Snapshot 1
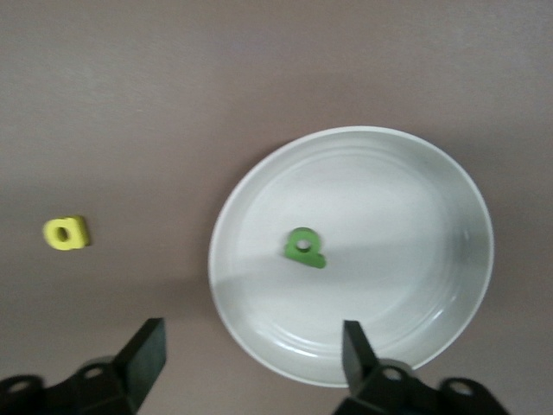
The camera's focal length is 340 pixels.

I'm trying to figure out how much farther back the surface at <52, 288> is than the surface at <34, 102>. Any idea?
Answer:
About 36 millimeters
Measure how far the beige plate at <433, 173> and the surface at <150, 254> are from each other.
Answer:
About 213 millimeters
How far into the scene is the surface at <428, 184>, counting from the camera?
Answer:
About 232 millimeters
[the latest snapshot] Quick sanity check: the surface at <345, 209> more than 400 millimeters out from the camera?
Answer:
No
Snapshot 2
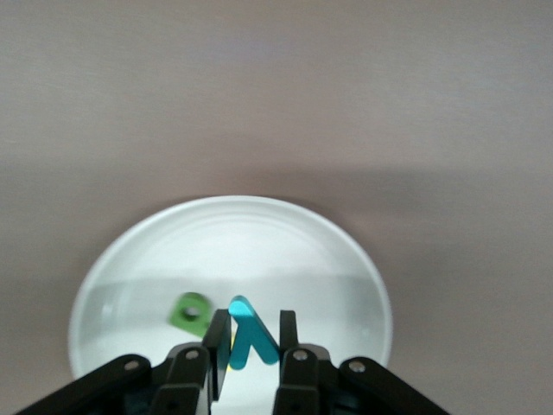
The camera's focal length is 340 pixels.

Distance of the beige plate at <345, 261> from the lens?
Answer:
About 214 millimeters
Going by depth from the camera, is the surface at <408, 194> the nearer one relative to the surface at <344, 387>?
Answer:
No
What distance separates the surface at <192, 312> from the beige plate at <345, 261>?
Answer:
About 108 millimeters
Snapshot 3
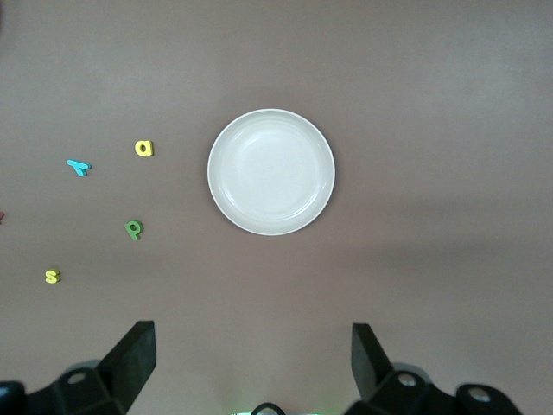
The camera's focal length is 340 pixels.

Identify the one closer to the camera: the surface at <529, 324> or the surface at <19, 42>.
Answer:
The surface at <19, 42>
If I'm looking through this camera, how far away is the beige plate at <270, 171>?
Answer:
About 541 millimeters
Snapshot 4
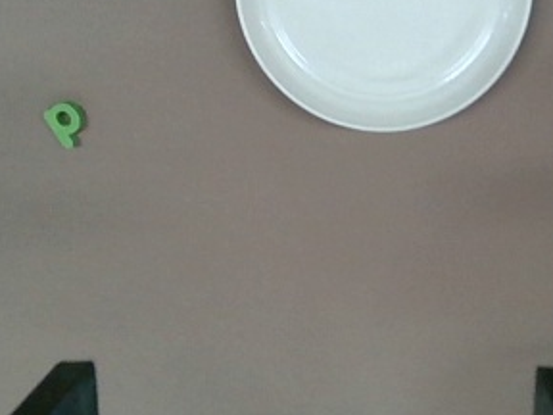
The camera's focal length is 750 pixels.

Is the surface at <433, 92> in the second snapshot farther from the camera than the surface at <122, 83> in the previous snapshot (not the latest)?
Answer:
No
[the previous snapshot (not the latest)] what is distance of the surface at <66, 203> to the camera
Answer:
About 565 millimeters
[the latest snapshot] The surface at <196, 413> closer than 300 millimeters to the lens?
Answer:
No
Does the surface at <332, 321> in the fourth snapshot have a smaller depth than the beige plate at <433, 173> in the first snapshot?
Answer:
No
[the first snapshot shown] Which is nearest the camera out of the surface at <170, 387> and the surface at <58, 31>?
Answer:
The surface at <58, 31>
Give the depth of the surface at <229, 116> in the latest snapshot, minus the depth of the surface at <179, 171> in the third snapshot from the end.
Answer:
345 millimeters
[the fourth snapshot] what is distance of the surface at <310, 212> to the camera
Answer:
About 573 millimeters
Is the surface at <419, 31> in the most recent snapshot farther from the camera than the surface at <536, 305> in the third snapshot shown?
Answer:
No
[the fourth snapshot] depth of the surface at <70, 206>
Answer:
About 599 millimeters
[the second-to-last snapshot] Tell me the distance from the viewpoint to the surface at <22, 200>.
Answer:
About 566 millimeters
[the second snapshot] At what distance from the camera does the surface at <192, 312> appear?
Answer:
About 223 millimeters
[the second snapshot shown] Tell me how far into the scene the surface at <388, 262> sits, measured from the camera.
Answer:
About 236 millimeters
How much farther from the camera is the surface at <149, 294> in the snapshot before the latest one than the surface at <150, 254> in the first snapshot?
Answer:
346 millimeters
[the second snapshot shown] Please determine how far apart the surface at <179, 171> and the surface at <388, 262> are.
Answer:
About 155 millimeters
